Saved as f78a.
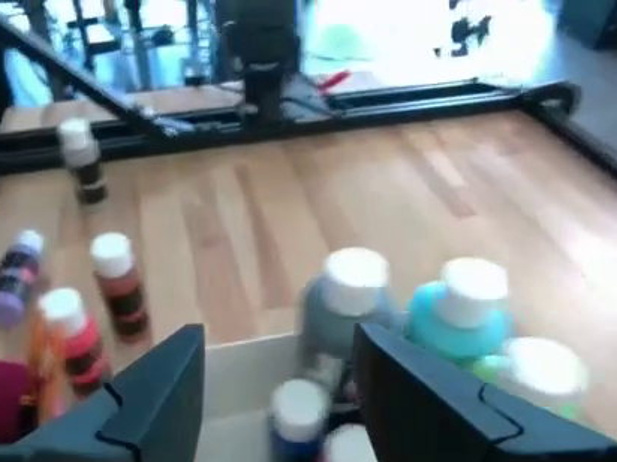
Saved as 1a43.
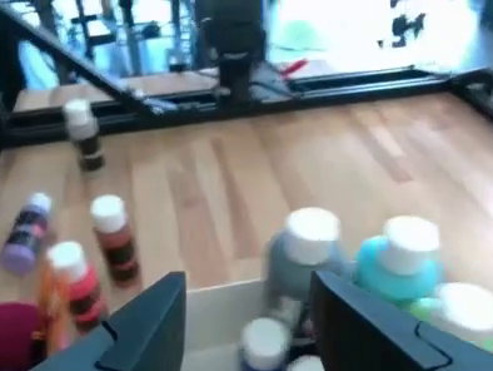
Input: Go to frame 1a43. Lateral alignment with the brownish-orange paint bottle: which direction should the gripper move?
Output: left
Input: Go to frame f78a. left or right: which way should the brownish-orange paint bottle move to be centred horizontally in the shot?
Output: right
